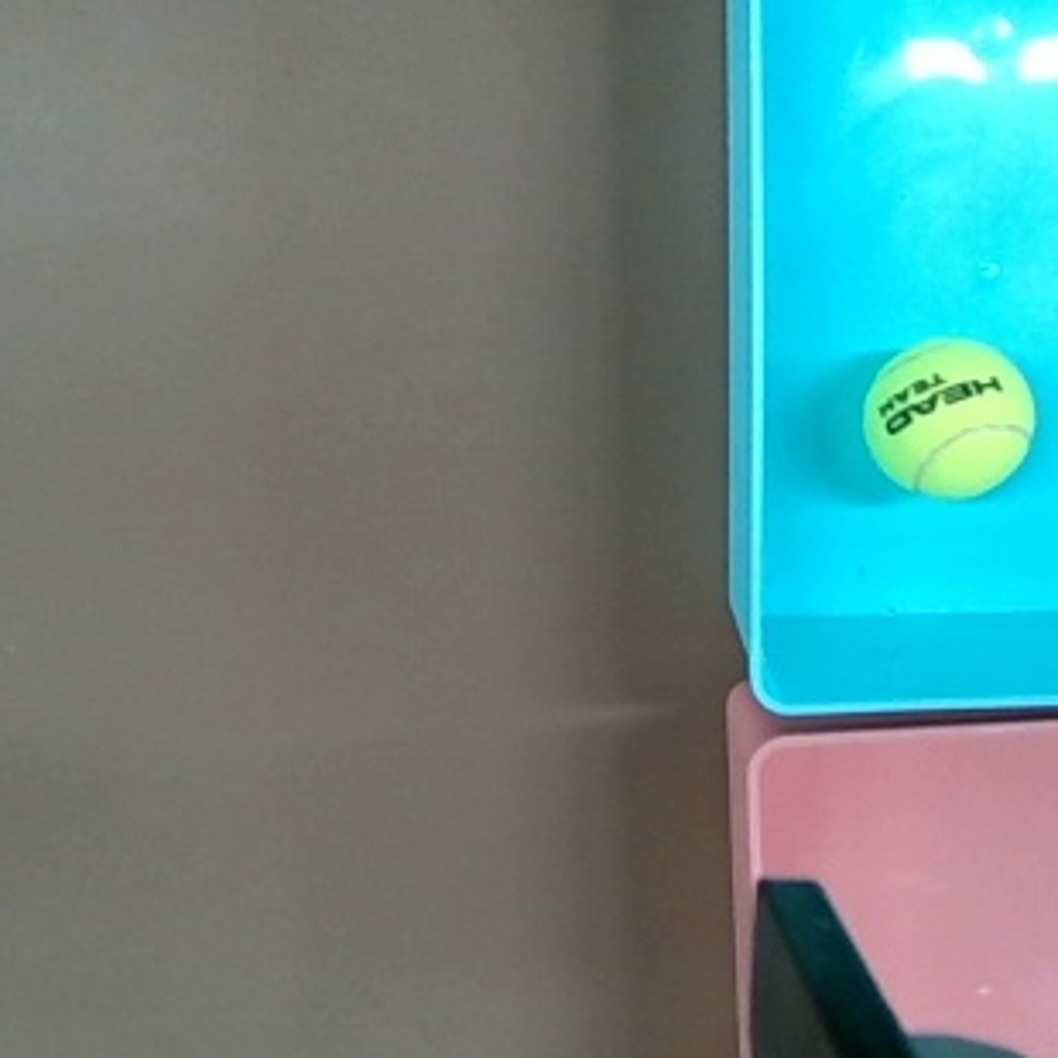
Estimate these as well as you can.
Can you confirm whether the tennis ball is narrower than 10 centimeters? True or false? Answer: True
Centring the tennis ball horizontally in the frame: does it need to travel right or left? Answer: left
